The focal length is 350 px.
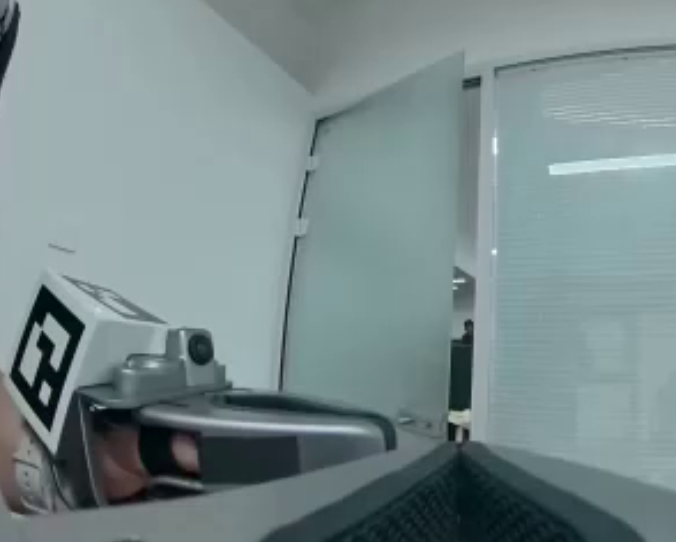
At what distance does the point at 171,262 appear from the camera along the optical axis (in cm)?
131.7

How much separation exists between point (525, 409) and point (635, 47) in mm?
1388

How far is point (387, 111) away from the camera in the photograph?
4.558 ft

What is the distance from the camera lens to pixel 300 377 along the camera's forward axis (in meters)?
1.509

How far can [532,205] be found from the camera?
1.019 meters

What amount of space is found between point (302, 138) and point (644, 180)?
5.064 ft

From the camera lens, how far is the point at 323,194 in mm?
1626

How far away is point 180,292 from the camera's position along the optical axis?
1336mm

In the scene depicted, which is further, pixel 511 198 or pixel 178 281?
pixel 178 281

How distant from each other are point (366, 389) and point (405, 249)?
1.627 feet

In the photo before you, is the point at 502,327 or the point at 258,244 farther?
the point at 258,244

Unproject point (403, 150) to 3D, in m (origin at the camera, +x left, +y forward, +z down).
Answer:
(-0.227, 1.249, -0.453)

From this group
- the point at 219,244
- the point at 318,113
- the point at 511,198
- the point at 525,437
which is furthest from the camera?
the point at 318,113

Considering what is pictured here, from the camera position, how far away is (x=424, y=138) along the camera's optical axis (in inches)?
46.37

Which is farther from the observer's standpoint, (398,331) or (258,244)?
(258,244)

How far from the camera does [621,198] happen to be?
0.825 meters

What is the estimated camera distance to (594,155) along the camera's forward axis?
905 millimetres

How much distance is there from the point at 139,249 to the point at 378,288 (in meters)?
0.850

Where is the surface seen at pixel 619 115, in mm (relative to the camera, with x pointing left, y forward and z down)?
(-918, 863, -558)

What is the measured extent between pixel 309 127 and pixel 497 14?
1.078m

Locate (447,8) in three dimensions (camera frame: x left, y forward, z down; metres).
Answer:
(-0.457, 1.453, -1.339)

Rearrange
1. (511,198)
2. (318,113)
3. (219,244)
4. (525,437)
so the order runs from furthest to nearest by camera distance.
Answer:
(318,113) > (219,244) > (511,198) > (525,437)

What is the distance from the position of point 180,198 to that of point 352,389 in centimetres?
95.3
